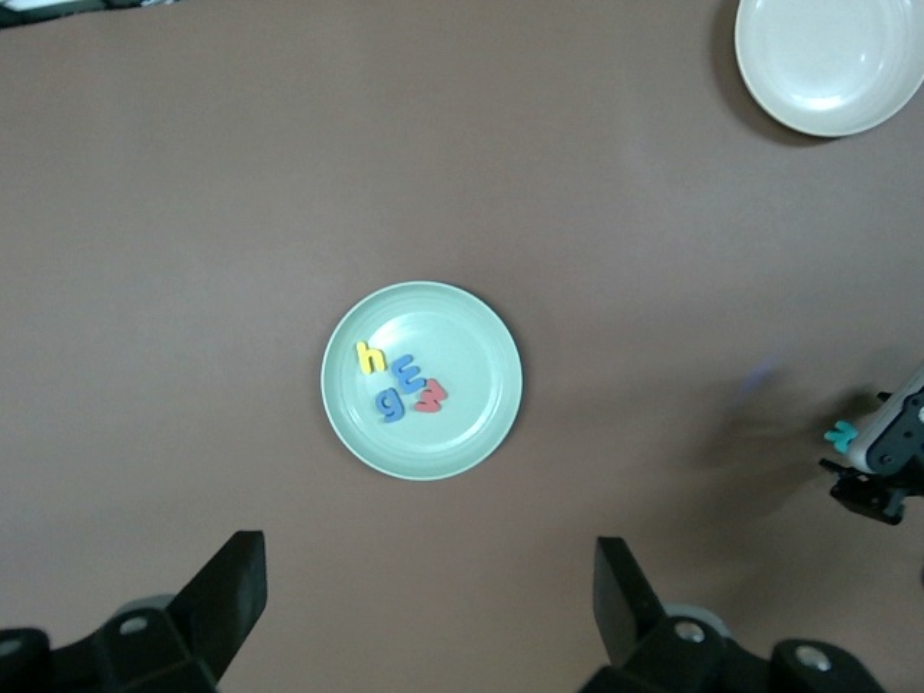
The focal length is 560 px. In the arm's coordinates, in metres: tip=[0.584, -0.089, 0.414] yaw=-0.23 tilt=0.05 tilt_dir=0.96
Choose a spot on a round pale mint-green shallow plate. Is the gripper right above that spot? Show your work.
Round pale mint-green shallow plate: pixel (459, 345)
Going straight down, the gripper lands at: (450, 396)
Error right in the picture ≈ 0.011 m
Error up in the picture ≈ 0.052 m
Picture right, in the arm's axes = (cos(yaw), sin(yaw)) = (cos(-0.23), sin(-0.23)) = (0.974, -0.228)
Picture up, in the arm's axes = (-sin(yaw), cos(yaw)) = (0.228, 0.974)
Move = error right × picture right + error up × picture up = 0.011 × (0.974, -0.228) + 0.052 × (0.228, 0.974) = (0.023, 0.048) m
Goal = tip + move = (0.584, -0.089) + (0.023, 0.048) = (0.607, -0.041) m
Distance to move = √(0.023² + 0.048²) = 0.053 m
Lined up (within 0.02 m)? 0.053 ≥ 0.02, so no
